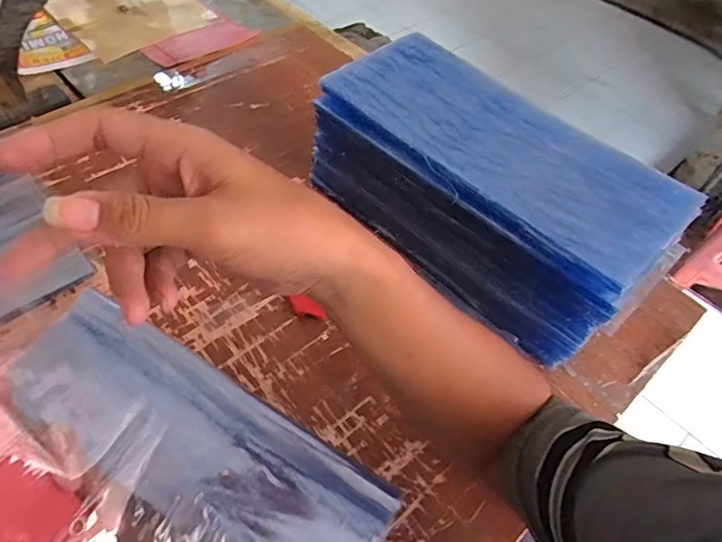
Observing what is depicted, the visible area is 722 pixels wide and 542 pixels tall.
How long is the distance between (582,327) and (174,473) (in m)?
0.38

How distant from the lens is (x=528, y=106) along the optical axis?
0.56m

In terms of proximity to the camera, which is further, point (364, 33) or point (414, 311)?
point (364, 33)

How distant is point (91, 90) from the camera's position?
0.81 m

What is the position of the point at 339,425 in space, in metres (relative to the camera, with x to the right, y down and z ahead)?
(-0.020, 0.146, 0.496)

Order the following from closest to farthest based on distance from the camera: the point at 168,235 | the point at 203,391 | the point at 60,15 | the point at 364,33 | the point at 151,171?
the point at 168,235, the point at 151,171, the point at 203,391, the point at 60,15, the point at 364,33

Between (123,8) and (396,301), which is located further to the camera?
(123,8)

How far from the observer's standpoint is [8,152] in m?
0.24

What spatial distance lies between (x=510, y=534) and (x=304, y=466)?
186 mm

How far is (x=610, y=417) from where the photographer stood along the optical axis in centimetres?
52.3

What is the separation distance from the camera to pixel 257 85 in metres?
0.81

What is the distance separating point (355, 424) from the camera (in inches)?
19.51

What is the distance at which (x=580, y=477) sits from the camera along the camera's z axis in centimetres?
33.4

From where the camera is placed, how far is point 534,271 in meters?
0.47

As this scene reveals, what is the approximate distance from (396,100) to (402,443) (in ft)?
1.15

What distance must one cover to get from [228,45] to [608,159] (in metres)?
0.67

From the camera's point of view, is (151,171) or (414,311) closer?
(151,171)

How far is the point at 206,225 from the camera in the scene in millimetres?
236

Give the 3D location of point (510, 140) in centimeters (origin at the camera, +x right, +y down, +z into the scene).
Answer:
(15.1, -13.3, 52.4)

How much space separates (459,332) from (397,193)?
0.24m

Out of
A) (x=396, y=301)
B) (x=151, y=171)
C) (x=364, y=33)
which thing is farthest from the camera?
(x=364, y=33)

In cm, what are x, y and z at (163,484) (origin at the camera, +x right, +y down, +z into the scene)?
(-16.4, 17.8, 43.8)

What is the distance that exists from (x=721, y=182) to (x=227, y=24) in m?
1.95
